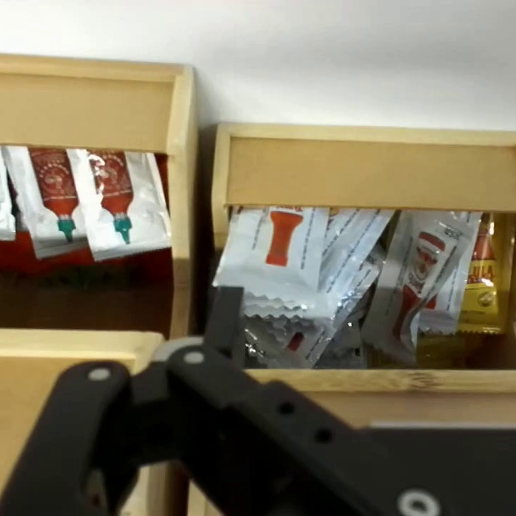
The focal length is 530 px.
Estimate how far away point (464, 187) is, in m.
0.266
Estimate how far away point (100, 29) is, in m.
0.222
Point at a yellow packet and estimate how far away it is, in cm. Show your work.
Pixel: (484, 303)
Opposite edges: (482, 332), (491, 213)
Span in pixels = √((491 - 482)² + (332 - 213)²) = 119 px
Physical span ≈ 6.5 cm
Depth = focal length × physical span / span in pixels = 530 × 6.5 / 119 = 28.9 cm
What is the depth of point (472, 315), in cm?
28.1
